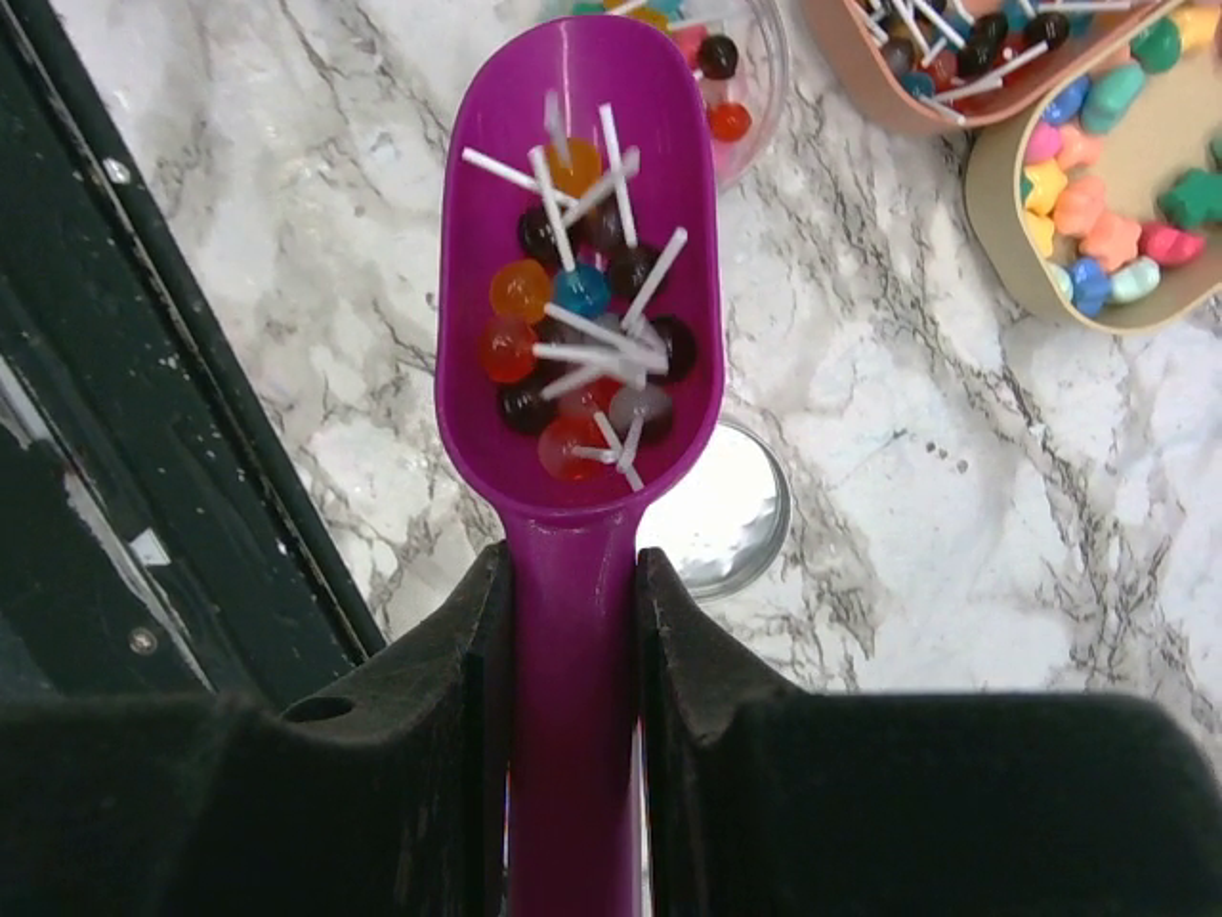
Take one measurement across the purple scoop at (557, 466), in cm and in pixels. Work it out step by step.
True size: about 4.4 cm
Edges: (457, 466), (690, 466)
Size in pixels = 690 - 457 = 233 px
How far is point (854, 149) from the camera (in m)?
0.30
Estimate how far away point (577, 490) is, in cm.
14.4
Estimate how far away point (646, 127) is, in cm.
16.7
